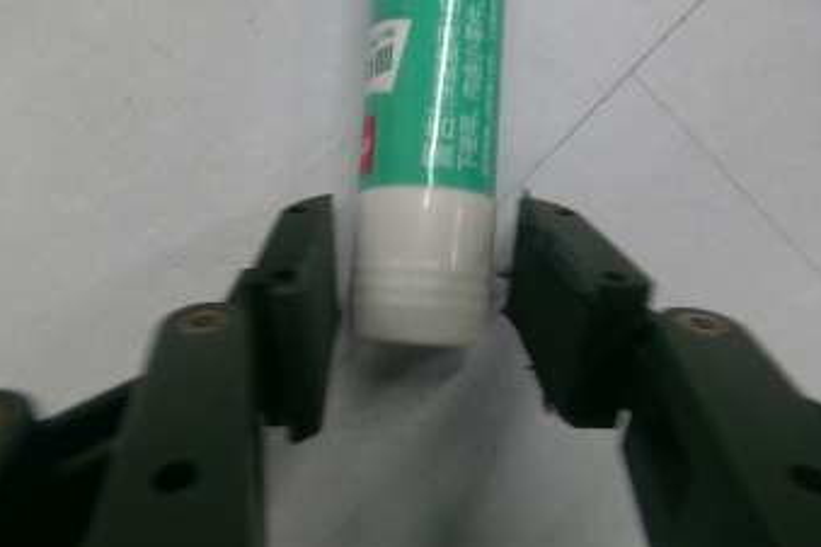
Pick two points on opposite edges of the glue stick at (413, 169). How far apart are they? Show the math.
Real size ~ 2.3 cm
Endpoints: (361, 166), (494, 174)
Size in pixels = sqrt((494 - 361)**2 + (174 - 166)**2) = 133 px
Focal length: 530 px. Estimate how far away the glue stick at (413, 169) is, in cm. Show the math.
Distance from the camera = focal length * real size / size in pixels = 530 * 2.3 / 133 = 9.2 cm
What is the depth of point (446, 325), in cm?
8.6
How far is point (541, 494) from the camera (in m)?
0.111
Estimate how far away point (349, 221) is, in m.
0.109
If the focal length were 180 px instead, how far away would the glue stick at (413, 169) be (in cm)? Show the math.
Distance from the camera = focal length * real size / size in pixels = 180 * 2.3 / 133 = 3.1 cm
